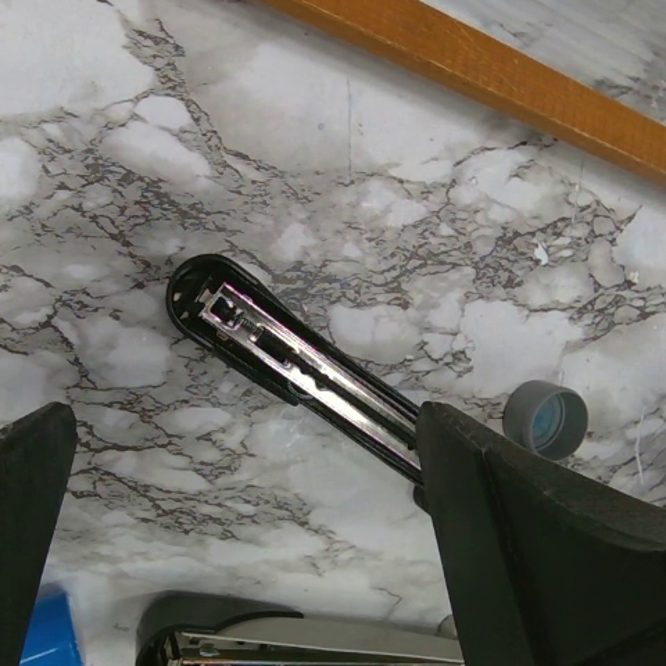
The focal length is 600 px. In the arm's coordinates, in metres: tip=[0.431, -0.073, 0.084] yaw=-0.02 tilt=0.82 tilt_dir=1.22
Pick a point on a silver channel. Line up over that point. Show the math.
Silver channel: at (253, 322)
Going straight down, the gripper lands at: (191, 373)
Gap right in the picture ≈ 0.019 m
Gap up in the picture ≈ 0.018 m
Picture right, in the arm's axes = (cos(yaw), sin(yaw)) = (cos(-0.02), sin(-0.02)) = (1.000, -0.020)
Picture up, in the arm's axes = (-sin(yaw), cos(yaw)) = (0.020, 1.000)
Move = gap right × picture right + gap up × picture up = 0.019 × (1.000, -0.020) + 0.018 × (0.020, 1.000) = (0.019, 0.018) m
Goal = tip + move = (0.431, -0.073) + (0.019, 0.018) = (0.450, -0.055) m
Length of the move = √(0.019² + 0.018²) = 0.026 m
Lined up already (within 0.02 m)? 0.026 ≥ 0.02, so no
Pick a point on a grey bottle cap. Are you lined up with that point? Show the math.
Grey bottle cap: at (543, 419)
Going straight down, the gripper lands at: (191, 373)
Gap right in the picture ≈ 0.148 m
Gap up in the picture ≈ -0.026 m
Picture right, in the arm's axes = (cos(yaw), sin(yaw)) = (cos(-0.02), sin(-0.02)) = (1.000, -0.020)
Picture up, in the arm's axes = (-sin(yaw), cos(yaw)) = (0.020, 1.000)
Move = gap right × picture right + gap up × picture up = 0.148 × (1.000, -0.020) + (-0.026) × (0.020, 1.000) = (0.147, -0.029) m
Goal = tip + move = (0.431, -0.073) + (0.147, -0.029) = (0.578, -0.102) m
Length of the move = √(0.147² + (-0.029)²) = 0.150 m
Lined up (within 0.02 m)? 0.150 ≥ 0.02, so no
